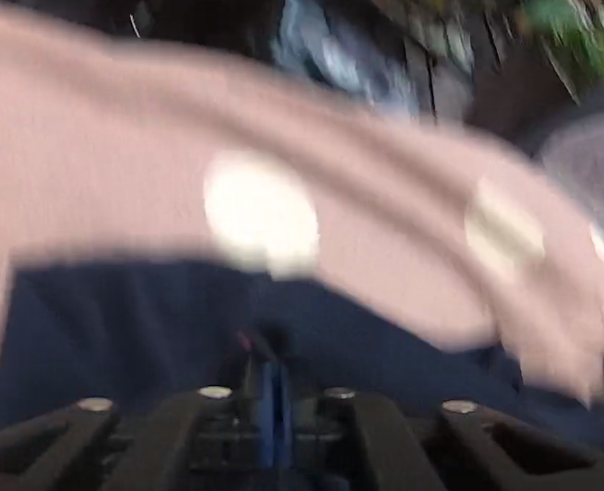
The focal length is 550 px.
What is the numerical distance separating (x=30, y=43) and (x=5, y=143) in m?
0.07

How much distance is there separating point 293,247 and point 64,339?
13.2 cm

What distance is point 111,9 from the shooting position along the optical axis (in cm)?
90.9

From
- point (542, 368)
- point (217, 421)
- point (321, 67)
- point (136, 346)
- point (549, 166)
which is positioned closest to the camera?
point (217, 421)

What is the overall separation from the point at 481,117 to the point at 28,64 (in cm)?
208.4

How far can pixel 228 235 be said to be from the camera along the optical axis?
268mm

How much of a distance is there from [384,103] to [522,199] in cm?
47.2

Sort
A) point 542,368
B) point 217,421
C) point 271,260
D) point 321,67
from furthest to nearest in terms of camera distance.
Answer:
point 321,67 → point 542,368 → point 271,260 → point 217,421

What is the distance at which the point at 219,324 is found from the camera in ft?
0.71

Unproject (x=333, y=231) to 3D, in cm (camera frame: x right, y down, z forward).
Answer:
(1.7, -0.8, 30.4)

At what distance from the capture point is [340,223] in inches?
12.18

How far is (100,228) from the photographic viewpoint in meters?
0.23

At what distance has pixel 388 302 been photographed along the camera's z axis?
0.30 meters

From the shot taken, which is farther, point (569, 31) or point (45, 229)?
point (569, 31)

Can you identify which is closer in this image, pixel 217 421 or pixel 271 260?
pixel 217 421

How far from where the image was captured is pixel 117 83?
0.27 metres

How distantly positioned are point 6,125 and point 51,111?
0.98 inches

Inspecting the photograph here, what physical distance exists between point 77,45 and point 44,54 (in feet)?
0.06

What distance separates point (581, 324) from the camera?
37.3 centimetres

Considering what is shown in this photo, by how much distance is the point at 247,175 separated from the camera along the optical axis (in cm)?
29.0

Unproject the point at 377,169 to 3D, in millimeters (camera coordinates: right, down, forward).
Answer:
(47, -47, 336)

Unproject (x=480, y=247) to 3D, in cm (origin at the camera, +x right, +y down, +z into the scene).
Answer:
(12.0, 0.2, 35.6)

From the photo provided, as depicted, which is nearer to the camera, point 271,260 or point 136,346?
point 136,346
